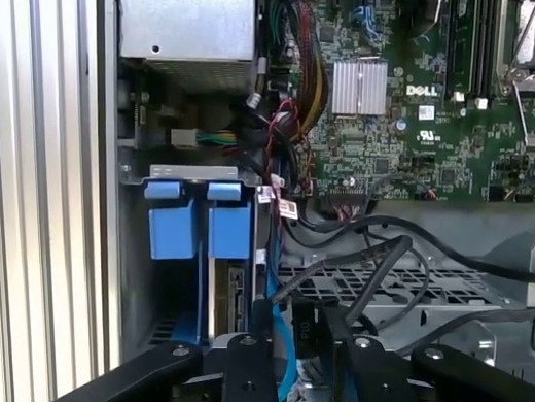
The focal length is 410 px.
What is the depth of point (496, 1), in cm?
32.6
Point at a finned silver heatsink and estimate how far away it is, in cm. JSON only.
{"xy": [359, 79], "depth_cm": 33.2}
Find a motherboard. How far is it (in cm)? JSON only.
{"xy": [475, 52], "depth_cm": 32.3}
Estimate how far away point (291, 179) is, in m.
0.280
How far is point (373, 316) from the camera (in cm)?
27.8
